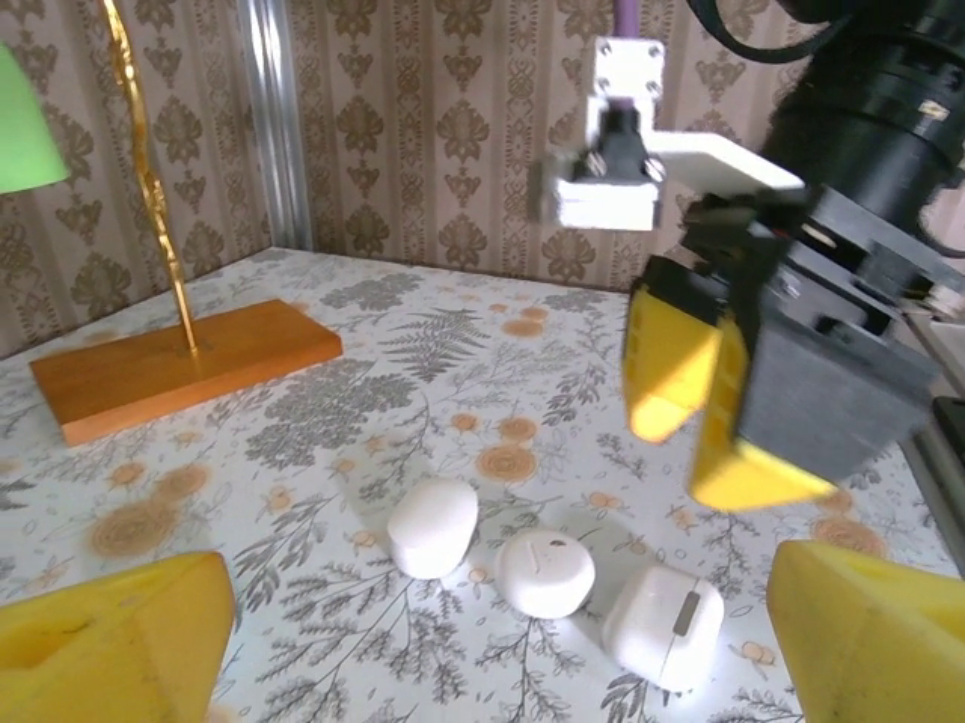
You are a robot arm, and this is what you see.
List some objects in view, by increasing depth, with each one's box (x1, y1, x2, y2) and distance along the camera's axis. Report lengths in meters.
white earbud case: [602, 565, 724, 693], 0.251 m
green lamp with wooden base: [0, 0, 342, 444], 0.433 m

